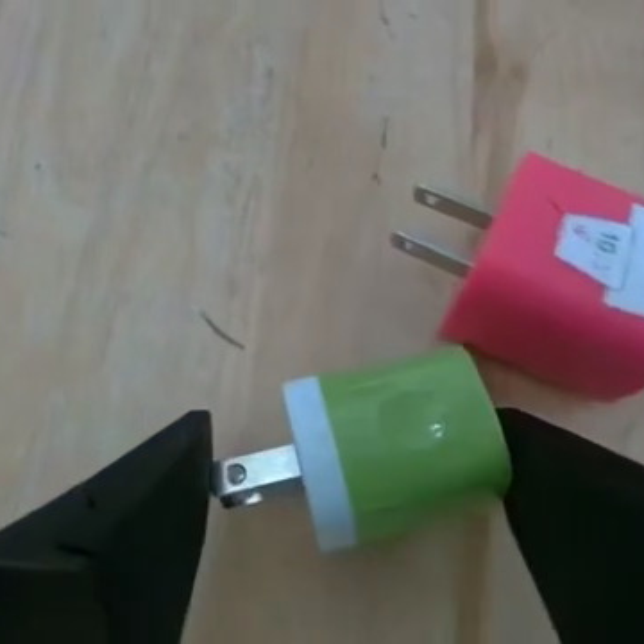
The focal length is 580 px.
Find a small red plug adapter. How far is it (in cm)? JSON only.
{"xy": [584, 297], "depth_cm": 10.0}
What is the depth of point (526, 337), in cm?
11.3
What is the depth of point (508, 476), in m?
0.10
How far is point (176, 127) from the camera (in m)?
0.16
